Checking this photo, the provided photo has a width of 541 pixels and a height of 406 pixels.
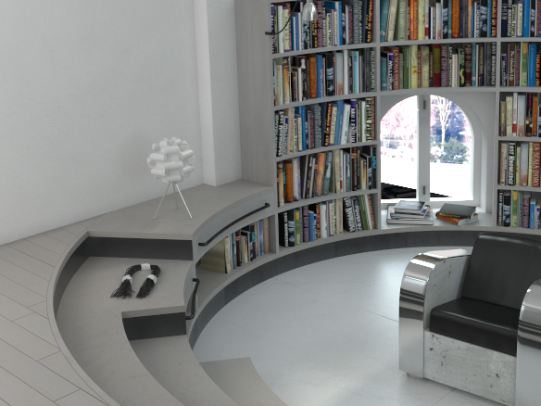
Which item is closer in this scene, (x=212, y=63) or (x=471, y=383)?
(x=471, y=383)

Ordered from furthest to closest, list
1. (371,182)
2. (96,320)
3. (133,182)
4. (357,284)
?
1. (371,182)
2. (357,284)
3. (133,182)
4. (96,320)

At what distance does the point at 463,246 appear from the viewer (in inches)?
265

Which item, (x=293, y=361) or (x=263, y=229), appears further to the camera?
(x=263, y=229)

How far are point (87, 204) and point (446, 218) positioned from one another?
296 cm

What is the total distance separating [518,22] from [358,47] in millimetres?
1194

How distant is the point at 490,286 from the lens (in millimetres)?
4824

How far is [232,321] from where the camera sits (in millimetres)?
5538

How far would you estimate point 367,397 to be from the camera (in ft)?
15.1

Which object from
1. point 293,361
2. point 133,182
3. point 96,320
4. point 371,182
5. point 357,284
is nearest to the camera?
point 96,320

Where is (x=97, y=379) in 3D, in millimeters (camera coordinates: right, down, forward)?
(-789, 800, 3794)

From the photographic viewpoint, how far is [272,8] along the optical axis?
5709 mm

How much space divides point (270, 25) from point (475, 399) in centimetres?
277

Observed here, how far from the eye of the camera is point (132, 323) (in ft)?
14.8

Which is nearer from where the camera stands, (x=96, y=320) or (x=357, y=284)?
(x=96, y=320)

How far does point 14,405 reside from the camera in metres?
3.26

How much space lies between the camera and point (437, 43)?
6.26m

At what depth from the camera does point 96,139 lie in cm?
538

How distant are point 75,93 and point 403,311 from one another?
2.43 meters

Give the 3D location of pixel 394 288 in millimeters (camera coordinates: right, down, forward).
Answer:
(872, 599, 5981)

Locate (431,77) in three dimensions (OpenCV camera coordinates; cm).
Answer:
(125, -98, 643)

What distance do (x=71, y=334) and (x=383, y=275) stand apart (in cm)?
270

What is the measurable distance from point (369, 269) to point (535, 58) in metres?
2.02
